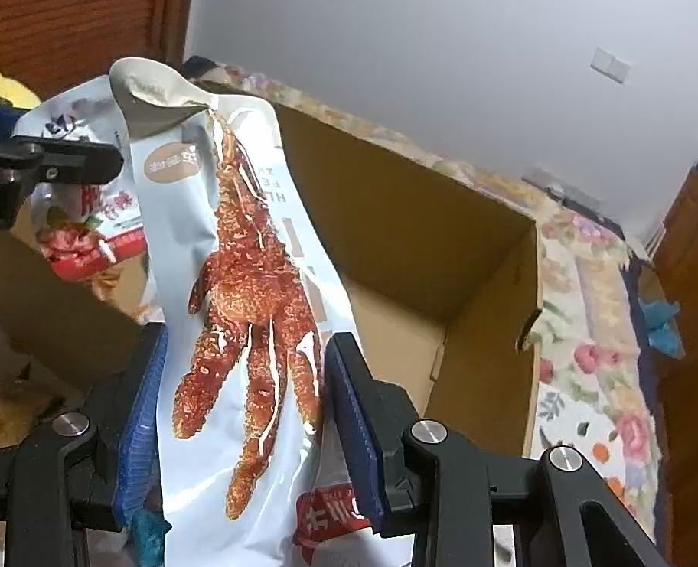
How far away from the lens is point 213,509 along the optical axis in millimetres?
93

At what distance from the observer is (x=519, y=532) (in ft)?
0.250

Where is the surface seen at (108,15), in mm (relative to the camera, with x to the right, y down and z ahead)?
(-556, -637, 885)

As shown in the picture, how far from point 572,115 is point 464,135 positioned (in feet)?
1.674

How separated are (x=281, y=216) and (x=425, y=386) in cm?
25.4

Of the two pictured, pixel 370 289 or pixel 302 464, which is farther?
pixel 370 289

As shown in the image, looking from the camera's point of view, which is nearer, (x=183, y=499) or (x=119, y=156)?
(x=183, y=499)

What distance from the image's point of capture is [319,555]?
103mm

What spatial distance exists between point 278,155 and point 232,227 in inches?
1.43

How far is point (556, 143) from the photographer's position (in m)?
1.901

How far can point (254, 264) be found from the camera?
121mm

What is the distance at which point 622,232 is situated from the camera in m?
1.975

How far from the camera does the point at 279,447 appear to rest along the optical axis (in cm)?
10.4

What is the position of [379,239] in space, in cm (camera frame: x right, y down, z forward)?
(2.6, -3.5, 38.9)

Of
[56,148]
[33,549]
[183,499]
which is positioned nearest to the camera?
[33,549]

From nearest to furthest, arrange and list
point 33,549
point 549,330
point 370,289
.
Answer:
point 33,549 → point 370,289 → point 549,330

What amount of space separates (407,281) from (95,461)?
1.141 ft

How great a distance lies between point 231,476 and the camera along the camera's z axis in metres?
0.097

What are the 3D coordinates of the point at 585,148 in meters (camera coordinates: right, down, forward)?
(1.084, -0.547, 1.866)

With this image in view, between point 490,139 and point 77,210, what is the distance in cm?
204.7

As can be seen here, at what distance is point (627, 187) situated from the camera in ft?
6.217

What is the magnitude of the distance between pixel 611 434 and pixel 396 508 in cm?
39.9

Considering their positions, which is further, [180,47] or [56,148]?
[180,47]
